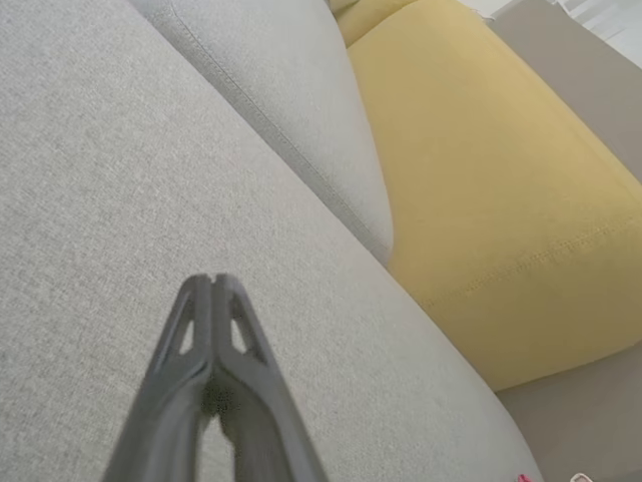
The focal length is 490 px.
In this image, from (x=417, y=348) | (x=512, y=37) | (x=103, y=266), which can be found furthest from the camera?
(x=512, y=37)

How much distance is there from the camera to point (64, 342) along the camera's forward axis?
6.69 inches

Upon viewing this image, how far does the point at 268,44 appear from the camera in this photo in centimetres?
69.0

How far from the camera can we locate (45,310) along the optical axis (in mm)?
168

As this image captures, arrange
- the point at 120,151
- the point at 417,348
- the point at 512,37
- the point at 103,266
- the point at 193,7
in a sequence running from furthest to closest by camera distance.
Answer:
the point at 512,37, the point at 193,7, the point at 417,348, the point at 120,151, the point at 103,266

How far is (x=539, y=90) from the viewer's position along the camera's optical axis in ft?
3.472

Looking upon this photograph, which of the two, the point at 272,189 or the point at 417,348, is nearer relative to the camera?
the point at 272,189

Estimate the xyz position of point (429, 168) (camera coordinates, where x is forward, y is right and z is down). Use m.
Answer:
(1.003, 0.199, -0.138)

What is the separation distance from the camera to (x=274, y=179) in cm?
42.3

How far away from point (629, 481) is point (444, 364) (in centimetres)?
51.3

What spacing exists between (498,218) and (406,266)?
0.157m

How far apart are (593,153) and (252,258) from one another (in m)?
0.738

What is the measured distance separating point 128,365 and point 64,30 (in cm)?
20.5

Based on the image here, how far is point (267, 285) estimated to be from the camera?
0.311m

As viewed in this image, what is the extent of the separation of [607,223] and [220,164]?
0.630 meters

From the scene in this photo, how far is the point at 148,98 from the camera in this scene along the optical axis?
30.4cm

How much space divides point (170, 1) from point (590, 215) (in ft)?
2.102

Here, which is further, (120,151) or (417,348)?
(417,348)

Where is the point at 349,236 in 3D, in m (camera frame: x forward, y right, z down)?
(0.525, 0.027, -0.004)

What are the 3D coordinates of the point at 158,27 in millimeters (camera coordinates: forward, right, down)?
(556, -190, -255)

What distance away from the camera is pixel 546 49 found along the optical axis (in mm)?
1593

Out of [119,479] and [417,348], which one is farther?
[417,348]

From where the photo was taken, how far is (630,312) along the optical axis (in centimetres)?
84.1
